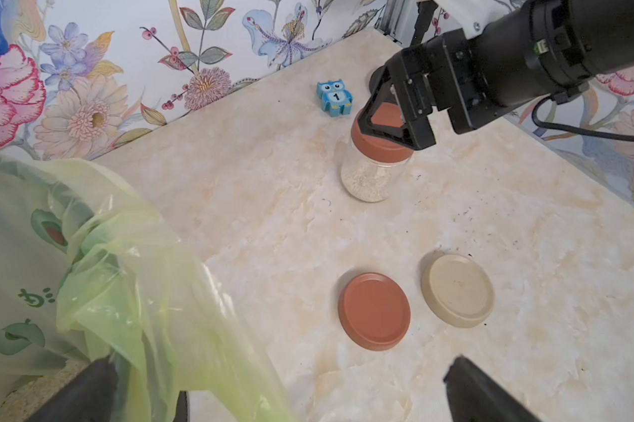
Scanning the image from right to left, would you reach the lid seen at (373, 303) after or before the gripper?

before

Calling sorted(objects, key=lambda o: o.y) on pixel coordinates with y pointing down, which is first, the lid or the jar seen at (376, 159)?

the jar

